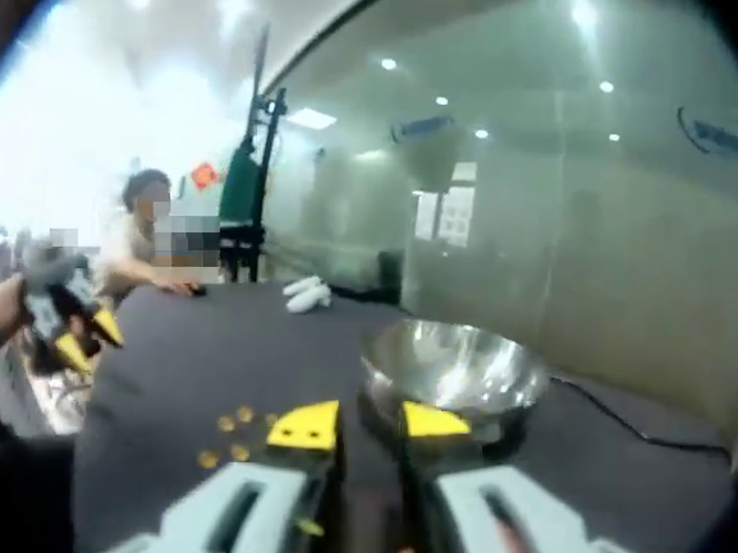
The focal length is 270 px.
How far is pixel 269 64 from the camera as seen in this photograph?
75.63 inches

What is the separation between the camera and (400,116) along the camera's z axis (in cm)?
75.2

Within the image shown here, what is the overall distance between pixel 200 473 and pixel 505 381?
31.3 cm

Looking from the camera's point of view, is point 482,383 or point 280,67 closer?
point 482,383

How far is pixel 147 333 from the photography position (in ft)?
1.11

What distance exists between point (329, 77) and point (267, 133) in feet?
2.05

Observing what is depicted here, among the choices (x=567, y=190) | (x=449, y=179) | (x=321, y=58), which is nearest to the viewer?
(x=567, y=190)

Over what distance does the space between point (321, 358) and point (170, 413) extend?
0.24m

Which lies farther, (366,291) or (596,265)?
(366,291)

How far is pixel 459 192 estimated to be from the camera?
615 mm

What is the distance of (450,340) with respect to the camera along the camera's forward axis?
0.33m

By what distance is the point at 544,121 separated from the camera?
414mm

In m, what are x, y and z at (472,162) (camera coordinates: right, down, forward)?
(0.250, -0.277, 0.576)

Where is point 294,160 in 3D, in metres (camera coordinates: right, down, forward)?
(-0.432, -0.680, 1.423)

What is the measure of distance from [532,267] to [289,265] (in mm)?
1226

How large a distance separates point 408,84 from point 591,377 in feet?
3.10

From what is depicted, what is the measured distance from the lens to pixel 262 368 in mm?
338

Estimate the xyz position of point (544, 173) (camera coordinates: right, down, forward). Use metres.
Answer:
(0.358, -0.215, 0.437)

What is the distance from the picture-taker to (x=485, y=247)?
57.0 centimetres

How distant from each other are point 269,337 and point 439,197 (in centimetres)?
52.8

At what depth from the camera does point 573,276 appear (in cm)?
40.3

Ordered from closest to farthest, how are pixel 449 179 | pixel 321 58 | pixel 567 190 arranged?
pixel 567 190
pixel 449 179
pixel 321 58
